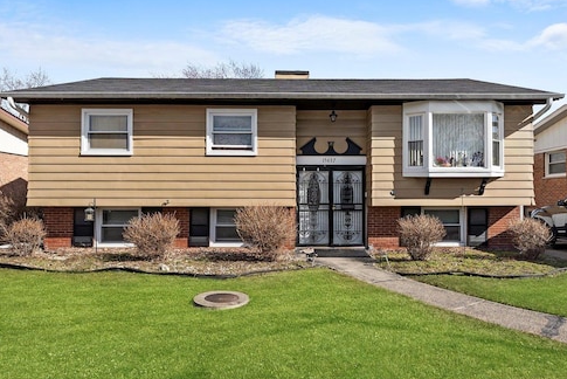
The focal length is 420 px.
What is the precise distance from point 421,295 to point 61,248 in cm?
901

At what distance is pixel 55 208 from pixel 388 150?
8906 mm

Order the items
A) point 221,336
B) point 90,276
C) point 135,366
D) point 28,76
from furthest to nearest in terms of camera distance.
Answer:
1. point 28,76
2. point 90,276
3. point 221,336
4. point 135,366

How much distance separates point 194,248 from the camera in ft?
36.1

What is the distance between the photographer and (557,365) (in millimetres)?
4288

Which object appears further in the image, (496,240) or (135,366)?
(496,240)

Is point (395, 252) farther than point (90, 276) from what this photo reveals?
Yes

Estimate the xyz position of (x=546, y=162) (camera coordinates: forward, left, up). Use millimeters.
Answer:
(18842, -11772, 1240)

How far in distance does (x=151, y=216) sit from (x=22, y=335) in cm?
511

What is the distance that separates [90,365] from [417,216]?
26.1 ft

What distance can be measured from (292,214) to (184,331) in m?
5.95

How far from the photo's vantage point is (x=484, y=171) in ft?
34.5

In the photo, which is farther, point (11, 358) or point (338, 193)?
point (338, 193)

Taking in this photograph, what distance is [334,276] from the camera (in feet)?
26.3

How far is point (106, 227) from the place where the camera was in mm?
11211

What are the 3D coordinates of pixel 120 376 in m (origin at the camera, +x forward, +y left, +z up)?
(3.99, 1.54, -1.76)

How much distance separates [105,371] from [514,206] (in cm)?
1077

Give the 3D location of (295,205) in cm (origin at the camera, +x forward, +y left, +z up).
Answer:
(1096, -30, -41)

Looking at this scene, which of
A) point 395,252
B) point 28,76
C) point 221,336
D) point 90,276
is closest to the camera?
point 221,336

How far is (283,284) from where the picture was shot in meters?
7.37

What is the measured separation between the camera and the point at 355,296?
6.65 meters

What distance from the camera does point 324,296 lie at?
664 cm

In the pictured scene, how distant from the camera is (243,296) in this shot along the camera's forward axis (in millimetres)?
6636
